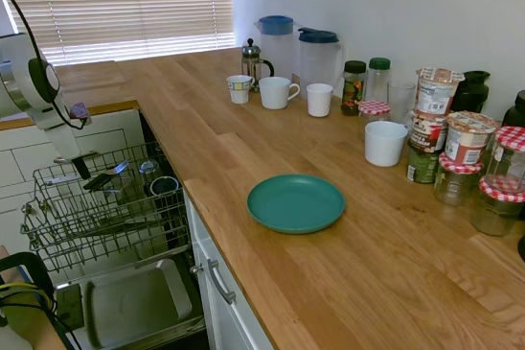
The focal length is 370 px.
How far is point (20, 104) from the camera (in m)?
0.703
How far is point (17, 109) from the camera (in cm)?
71.2
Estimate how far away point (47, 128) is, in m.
0.789
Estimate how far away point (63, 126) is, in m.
0.798
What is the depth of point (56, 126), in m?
0.795
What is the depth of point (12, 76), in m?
0.679
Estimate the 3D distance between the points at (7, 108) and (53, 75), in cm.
11.0
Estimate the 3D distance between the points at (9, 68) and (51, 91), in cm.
7.4
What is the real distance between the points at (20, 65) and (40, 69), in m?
0.031
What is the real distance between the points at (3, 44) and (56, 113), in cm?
15.1
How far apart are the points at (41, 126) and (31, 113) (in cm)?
4.5
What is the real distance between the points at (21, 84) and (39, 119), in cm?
10.6
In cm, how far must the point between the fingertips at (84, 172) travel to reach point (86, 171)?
1.4
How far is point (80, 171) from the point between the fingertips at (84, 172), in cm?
1.9
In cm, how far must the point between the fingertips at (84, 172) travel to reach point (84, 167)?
2.5
